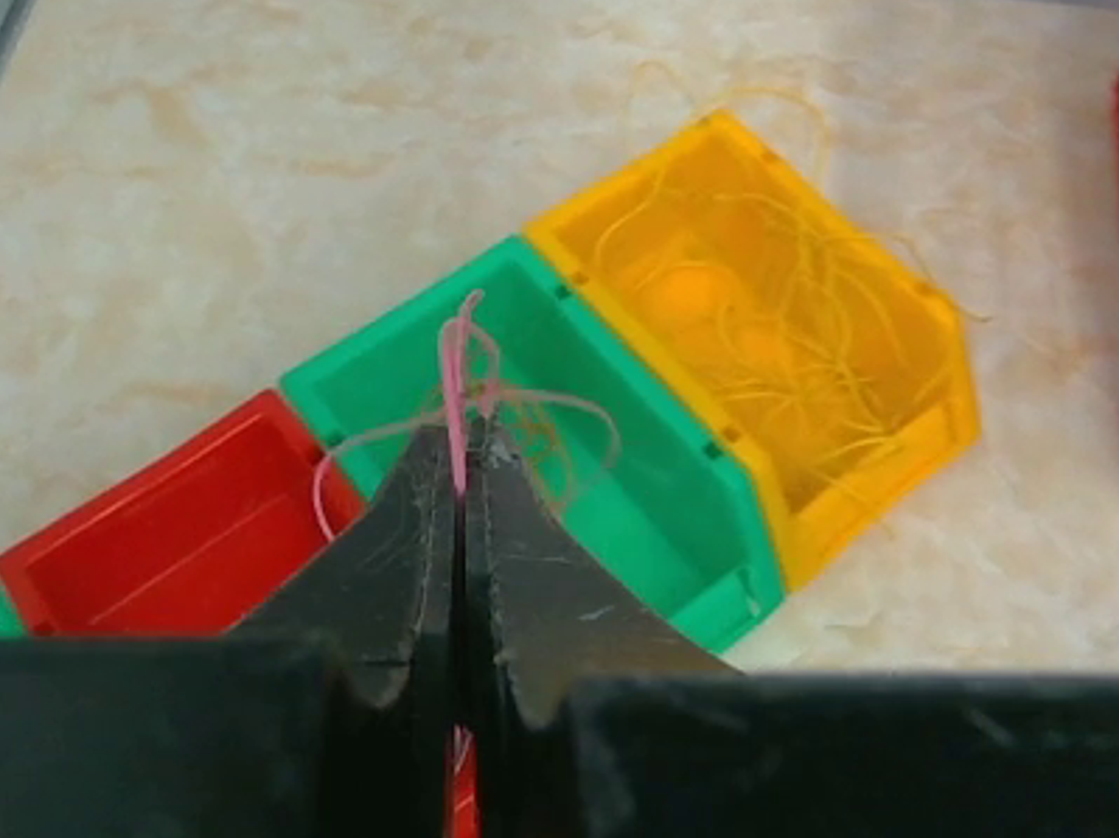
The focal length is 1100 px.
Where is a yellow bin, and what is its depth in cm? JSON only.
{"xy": [783, 323], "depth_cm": 52.8}
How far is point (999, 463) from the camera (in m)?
0.499
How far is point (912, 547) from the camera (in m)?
0.478
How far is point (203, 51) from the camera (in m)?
0.625
